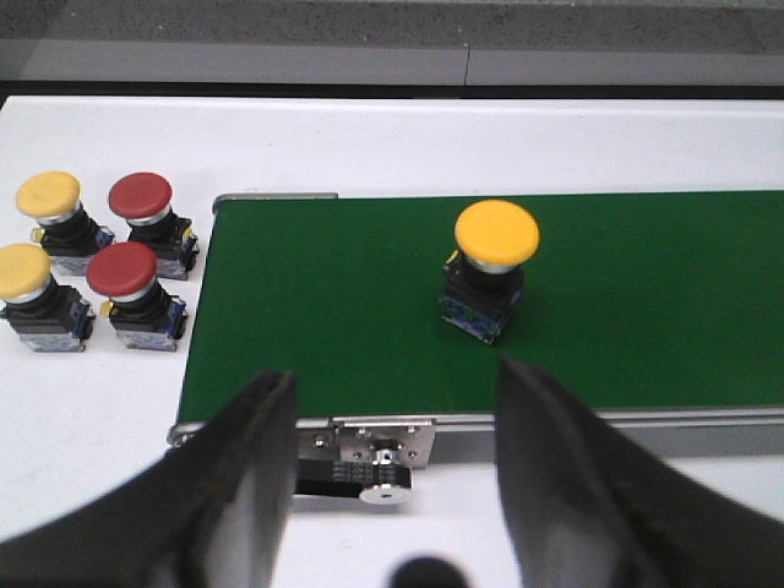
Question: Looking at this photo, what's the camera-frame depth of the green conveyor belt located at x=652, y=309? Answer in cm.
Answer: 33.9 cm.

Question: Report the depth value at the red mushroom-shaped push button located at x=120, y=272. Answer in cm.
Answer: About 34.0 cm from the camera.

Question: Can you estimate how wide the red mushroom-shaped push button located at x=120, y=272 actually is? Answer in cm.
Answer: It measures about 3.6 cm.

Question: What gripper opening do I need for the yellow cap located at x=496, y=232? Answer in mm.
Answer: It's about 38 mm across.

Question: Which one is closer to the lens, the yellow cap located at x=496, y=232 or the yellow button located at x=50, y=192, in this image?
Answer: The yellow cap, by the look of it.

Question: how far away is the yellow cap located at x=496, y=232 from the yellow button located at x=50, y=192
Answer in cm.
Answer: I get 28.1 cm.

